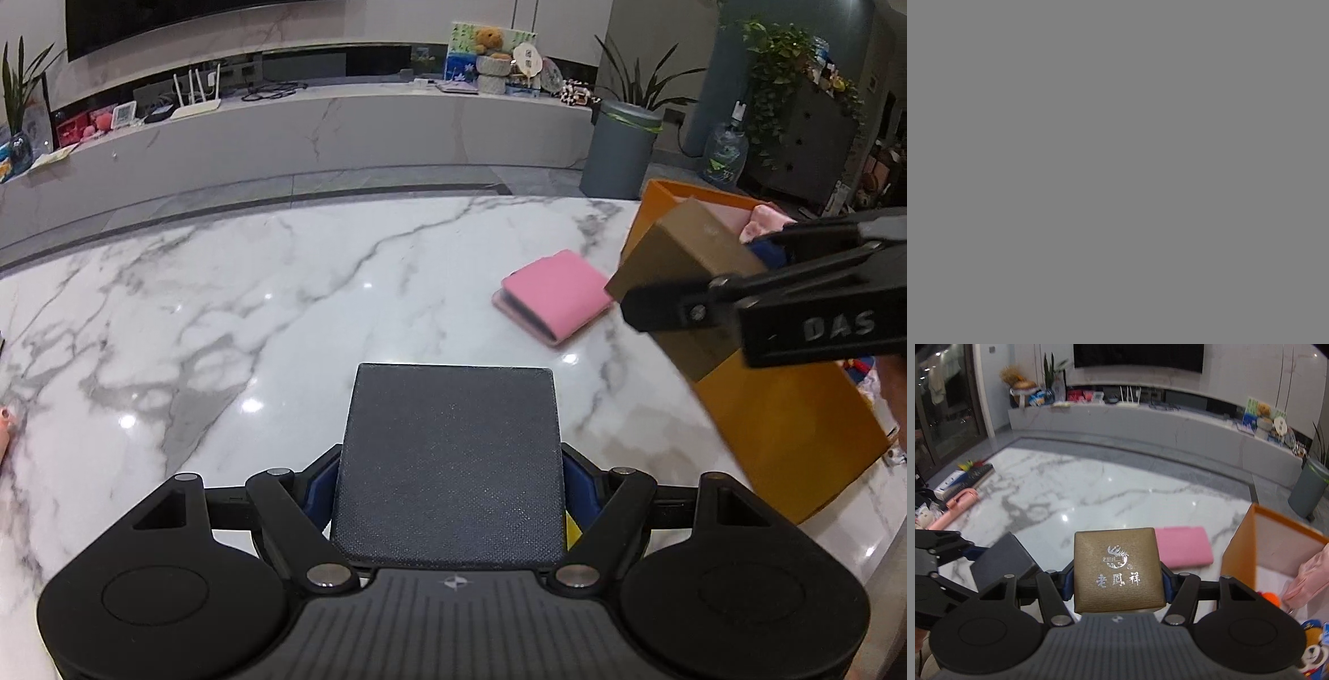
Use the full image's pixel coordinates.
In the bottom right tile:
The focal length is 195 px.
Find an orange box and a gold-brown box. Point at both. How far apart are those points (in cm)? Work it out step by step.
Orange box: pixel (1241, 550), depth: about 21.4 cm
Gold-brown box: pixel (1118, 569), depth: about 10.8 cm
Offset across the image: about 16.0 cm
Depth offset = 21.4 - 10.8 = 10.6 cm
Distance = sqrt(offset across the image^2 + depth offset^2) = sqrt(16.0^2 + 10.6^2) = 19.2 cm
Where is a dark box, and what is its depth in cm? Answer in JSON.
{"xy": [1003, 561], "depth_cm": 16.5}
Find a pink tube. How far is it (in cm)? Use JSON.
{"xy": [959, 506], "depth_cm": 37.1}
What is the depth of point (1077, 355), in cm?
135.4
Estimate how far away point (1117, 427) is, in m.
1.61
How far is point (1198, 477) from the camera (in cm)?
123.5
